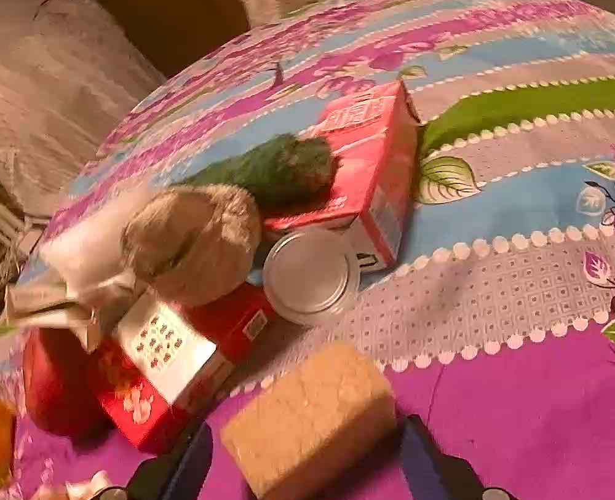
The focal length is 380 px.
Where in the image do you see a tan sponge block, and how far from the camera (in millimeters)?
[310,430], 98 millimeters

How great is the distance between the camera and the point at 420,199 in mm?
197

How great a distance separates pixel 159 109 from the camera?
76.1 centimetres

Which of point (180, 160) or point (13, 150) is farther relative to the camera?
point (13, 150)

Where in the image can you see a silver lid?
(310,275)

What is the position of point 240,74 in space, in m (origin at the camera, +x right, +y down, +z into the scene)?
(-0.117, -0.323, 0.625)

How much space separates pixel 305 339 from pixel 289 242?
0.044 meters

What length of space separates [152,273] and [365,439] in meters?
0.098

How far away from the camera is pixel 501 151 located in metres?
0.197

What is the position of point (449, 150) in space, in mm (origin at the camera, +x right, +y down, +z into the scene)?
(86, -64, 216)

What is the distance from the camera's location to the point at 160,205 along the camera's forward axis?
0.135m

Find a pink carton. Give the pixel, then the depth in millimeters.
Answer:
(366, 166), 170 millimeters

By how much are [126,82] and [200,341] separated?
2.078 m

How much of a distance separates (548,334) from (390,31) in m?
0.478

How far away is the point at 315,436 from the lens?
0.096 m

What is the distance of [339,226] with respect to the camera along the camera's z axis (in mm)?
157

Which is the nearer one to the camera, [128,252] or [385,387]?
[385,387]

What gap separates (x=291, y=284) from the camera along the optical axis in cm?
16.0

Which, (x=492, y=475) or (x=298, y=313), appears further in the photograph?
(x=298, y=313)

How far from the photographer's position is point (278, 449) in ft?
0.317
